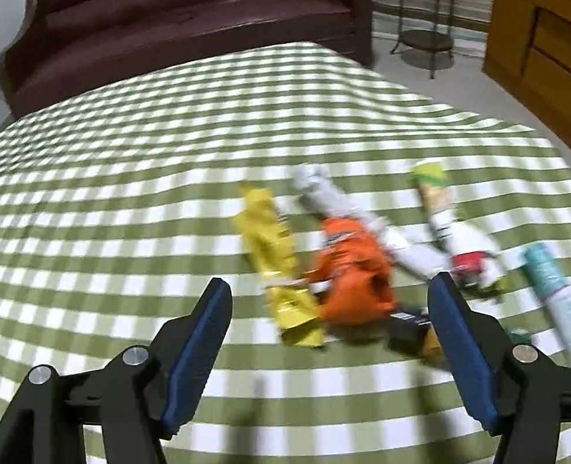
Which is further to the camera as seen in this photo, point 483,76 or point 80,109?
point 483,76

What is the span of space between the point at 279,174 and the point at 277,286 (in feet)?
0.323

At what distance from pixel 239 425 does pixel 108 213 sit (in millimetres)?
185

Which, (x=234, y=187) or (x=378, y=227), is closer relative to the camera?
(x=378, y=227)

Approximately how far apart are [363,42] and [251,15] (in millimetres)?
524

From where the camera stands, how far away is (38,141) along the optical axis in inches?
15.20

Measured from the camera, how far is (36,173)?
1.002 feet

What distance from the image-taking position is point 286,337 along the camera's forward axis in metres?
0.177

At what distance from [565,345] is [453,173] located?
14.3 cm

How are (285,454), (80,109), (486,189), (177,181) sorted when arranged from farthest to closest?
1. (80,109)
2. (177,181)
3. (486,189)
4. (285,454)

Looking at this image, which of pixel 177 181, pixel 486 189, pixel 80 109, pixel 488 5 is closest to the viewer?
pixel 486 189

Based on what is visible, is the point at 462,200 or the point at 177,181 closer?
the point at 462,200

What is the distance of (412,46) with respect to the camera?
1.490 m

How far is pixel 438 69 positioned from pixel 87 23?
187.6 cm

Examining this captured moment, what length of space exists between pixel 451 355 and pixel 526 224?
15.4 cm

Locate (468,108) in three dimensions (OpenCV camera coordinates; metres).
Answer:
(0.754, -0.502, 1.278)

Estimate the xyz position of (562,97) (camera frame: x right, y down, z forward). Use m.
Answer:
(1.051, -0.493, 0.991)

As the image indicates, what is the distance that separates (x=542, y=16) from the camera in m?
0.923

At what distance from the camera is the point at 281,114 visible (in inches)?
13.32

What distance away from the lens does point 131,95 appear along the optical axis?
0.424 m

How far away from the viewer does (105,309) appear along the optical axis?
201mm

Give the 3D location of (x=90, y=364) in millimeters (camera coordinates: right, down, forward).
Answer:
(-115, 79, 177)

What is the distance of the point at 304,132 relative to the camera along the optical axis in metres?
0.304
